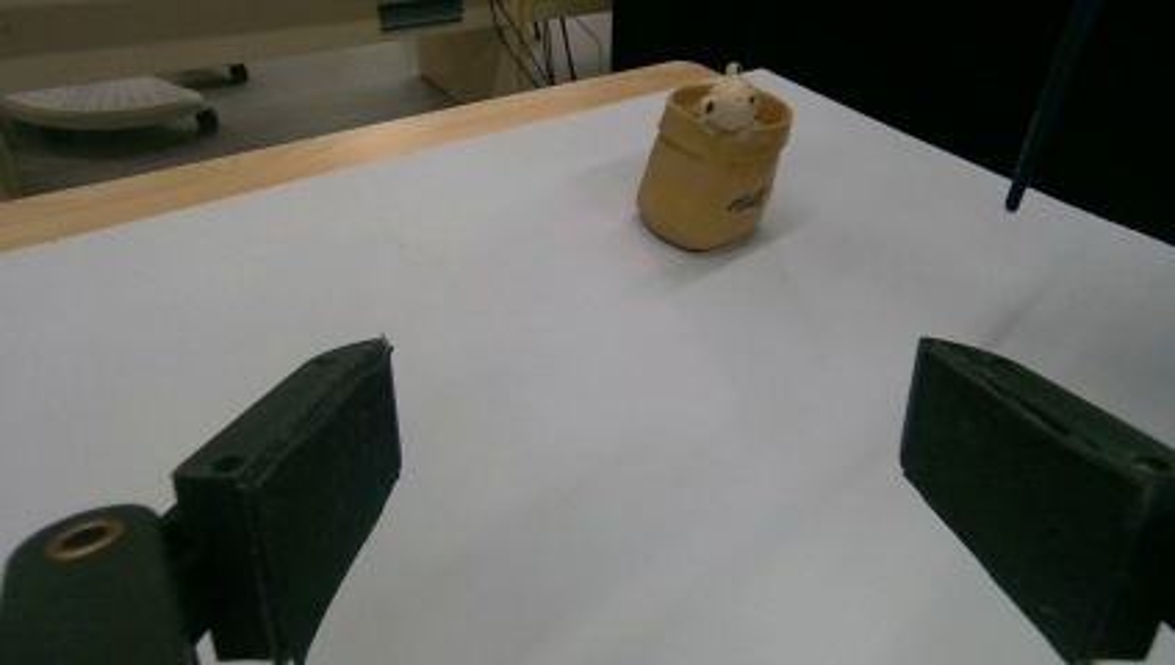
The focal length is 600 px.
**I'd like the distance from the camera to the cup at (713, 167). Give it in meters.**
About 0.33 meters from the camera.

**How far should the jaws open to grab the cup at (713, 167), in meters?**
roughly 0.07 meters

